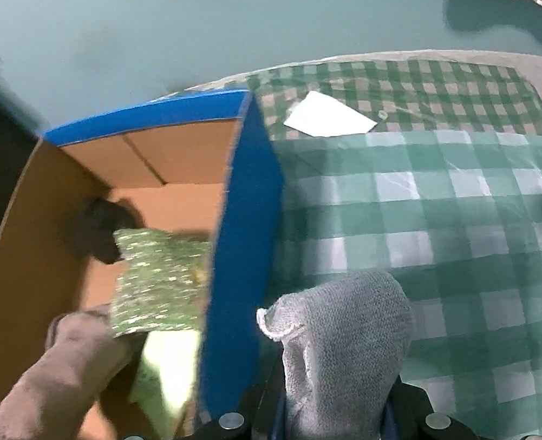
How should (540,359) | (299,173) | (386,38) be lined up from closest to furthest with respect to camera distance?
(540,359) → (299,173) → (386,38)

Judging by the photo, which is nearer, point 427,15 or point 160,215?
point 160,215

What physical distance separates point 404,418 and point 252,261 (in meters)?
0.154

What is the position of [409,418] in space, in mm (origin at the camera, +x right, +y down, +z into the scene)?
(35, 51, 69)

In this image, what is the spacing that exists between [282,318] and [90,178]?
328mm

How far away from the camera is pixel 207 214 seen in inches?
11.91

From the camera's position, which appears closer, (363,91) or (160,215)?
(160,215)

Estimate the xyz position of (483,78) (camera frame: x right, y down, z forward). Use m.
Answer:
(0.538, -0.409, 0.702)

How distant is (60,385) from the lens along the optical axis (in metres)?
0.161

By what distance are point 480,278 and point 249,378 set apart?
0.193 meters

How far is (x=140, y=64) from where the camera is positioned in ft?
2.471

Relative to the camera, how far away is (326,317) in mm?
87

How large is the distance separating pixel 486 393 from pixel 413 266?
117 mm

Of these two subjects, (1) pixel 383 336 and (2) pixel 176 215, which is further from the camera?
(2) pixel 176 215

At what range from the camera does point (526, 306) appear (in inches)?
7.90

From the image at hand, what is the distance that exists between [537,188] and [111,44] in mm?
888

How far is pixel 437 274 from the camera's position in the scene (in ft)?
0.760

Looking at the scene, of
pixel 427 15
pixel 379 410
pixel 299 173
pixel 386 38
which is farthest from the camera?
pixel 386 38

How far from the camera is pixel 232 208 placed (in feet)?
0.578

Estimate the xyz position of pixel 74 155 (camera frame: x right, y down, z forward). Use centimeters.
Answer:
(-20.5, -7.3, 29.7)

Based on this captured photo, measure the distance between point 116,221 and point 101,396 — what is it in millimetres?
163

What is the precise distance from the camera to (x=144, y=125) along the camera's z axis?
0.245m

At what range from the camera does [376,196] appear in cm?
27.3
